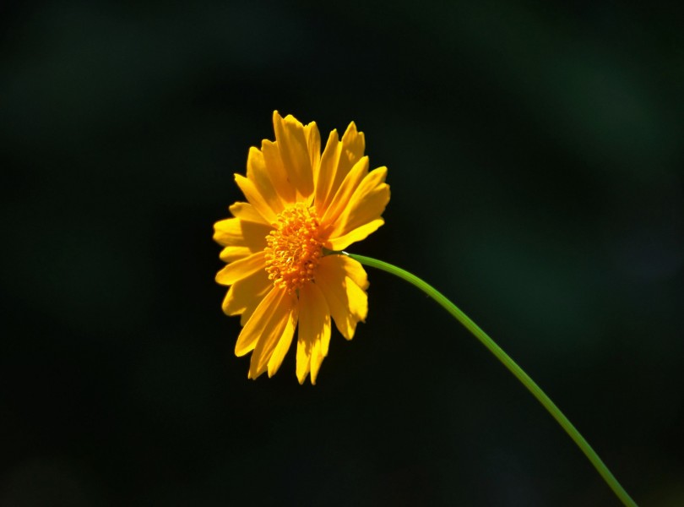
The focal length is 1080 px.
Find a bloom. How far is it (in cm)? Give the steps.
Position in the image: (300, 245)
Edge pixels: (272, 374), (315, 123)
Span in pixels = √((315 − 272)² + (374 − 123)²) = 255 px
Actual span ≈ 4.7 cm
Depth = focal length × actual span / span in pixels = 1080 × 4.7 / 255 = 19.9 cm
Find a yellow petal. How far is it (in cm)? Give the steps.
Position in the image: (312, 331)
Edge pixels: (311, 382), (314, 283)
Span in pixels = √((314 − 311)² + (382 − 283)²) = 99 px
Actual span ≈ 1.8 cm
Depth = focal length × actual span / span in pixels = 1080 × 1.8 / 99 = 19.6 cm
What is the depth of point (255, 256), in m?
0.20
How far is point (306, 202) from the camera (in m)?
0.20
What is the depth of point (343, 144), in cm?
19.0
